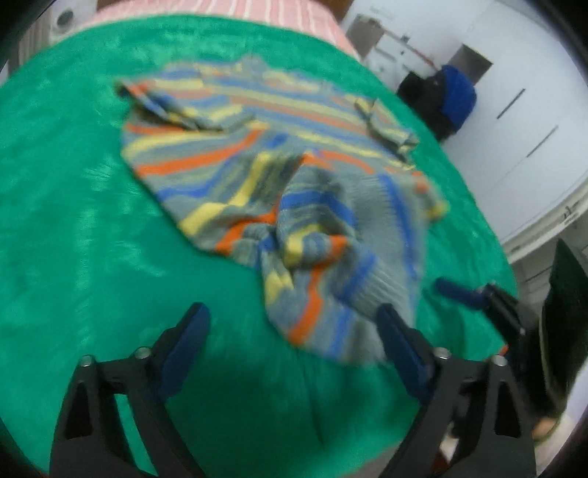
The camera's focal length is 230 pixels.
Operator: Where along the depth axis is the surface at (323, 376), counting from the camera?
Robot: ~12.0 centimetres
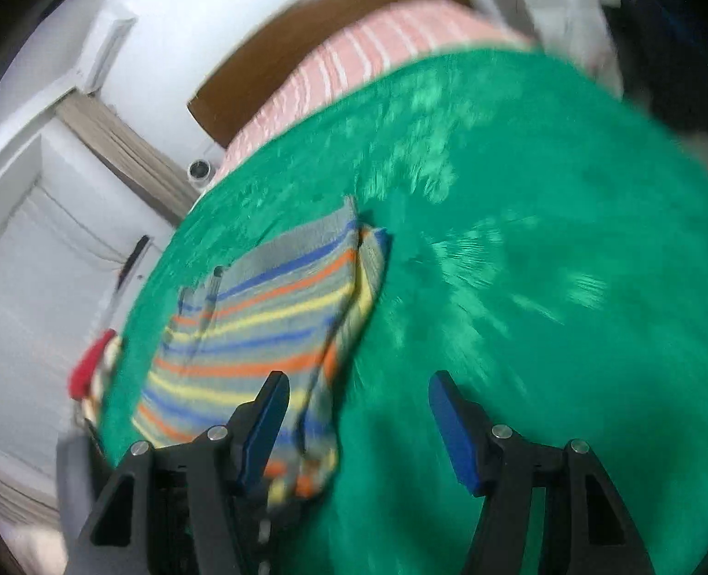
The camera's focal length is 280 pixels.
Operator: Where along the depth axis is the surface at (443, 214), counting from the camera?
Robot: ~17.5 centimetres
